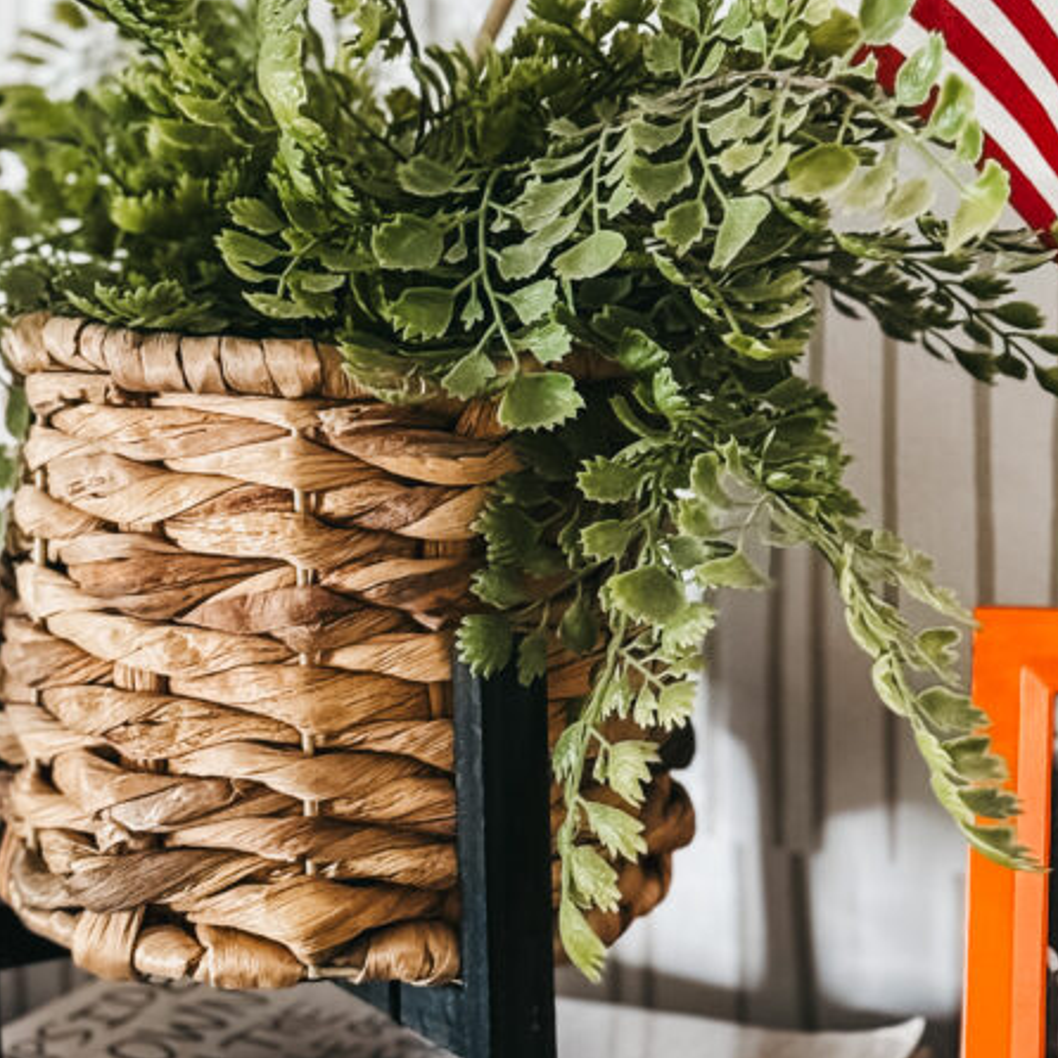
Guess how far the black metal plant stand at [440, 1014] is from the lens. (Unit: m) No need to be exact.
Estimated at 0.74m.

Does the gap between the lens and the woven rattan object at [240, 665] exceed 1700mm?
no

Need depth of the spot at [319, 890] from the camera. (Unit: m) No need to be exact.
The spot at [319, 890] sits about 0.71m away.

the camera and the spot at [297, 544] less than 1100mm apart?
yes

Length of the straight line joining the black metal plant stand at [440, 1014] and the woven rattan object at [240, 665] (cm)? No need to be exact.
It's about 9cm.

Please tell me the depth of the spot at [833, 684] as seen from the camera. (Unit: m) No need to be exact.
Estimated at 0.88m.

